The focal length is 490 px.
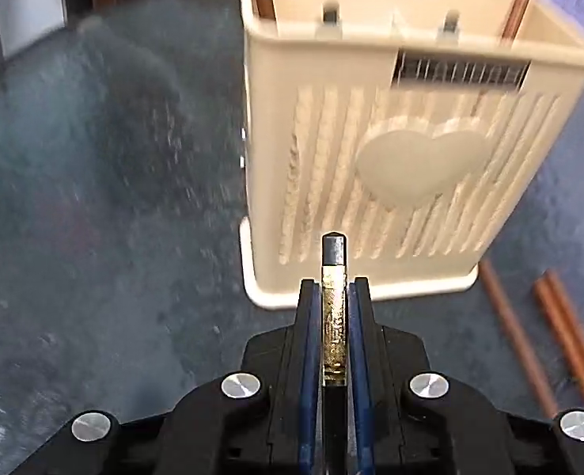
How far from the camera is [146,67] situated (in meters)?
0.402

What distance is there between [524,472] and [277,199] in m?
0.146

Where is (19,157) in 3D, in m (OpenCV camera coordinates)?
(-0.201, -0.051, 0.312)

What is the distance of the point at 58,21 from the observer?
82.5 cm

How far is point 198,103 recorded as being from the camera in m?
0.371

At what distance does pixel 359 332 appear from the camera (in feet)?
0.331

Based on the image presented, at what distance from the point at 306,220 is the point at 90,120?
0.229 m

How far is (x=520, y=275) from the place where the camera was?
28.3 centimetres

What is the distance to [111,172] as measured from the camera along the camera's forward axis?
0.312 metres

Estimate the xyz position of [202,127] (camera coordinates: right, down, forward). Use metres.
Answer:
(-0.068, -0.080, 0.352)

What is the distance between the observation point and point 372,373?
3.45 inches

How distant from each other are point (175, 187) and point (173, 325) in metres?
0.102

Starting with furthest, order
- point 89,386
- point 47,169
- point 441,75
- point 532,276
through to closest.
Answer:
point 47,169 > point 532,276 > point 89,386 > point 441,75

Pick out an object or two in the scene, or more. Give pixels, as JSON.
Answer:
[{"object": "gold band", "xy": [334, 316]}]

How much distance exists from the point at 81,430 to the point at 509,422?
0.072 m

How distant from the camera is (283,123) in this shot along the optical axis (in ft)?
0.541

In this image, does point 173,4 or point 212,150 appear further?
point 173,4

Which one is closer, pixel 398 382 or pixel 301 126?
pixel 398 382
